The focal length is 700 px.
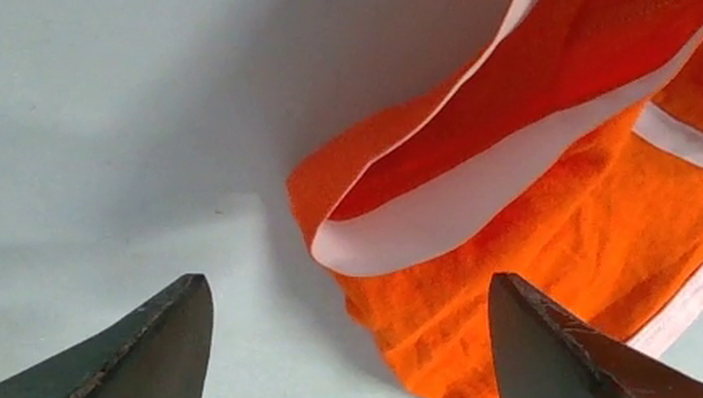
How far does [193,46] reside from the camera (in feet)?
0.51

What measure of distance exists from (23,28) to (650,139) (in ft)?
0.55

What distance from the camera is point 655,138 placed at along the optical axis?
20.3cm

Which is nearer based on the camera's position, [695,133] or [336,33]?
[336,33]

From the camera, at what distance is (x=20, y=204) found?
6.26 inches

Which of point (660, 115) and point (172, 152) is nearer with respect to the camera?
point (172, 152)

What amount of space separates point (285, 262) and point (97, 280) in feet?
0.16

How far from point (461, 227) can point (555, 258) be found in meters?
0.07

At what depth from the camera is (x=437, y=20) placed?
0.17 meters

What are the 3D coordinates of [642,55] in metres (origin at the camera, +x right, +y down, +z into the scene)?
(0.068, -0.033, 0.161)

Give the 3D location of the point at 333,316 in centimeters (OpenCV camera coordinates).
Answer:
(-0.5, 3.4, 20.3)

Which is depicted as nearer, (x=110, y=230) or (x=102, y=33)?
(x=102, y=33)

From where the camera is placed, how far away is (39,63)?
147 millimetres

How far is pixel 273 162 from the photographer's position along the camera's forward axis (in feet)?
0.57

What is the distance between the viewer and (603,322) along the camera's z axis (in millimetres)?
234

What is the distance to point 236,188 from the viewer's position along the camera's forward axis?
0.571ft

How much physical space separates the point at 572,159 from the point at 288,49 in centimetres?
7.5

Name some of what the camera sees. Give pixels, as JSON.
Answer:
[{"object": "underwear", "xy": [668, 102]}]
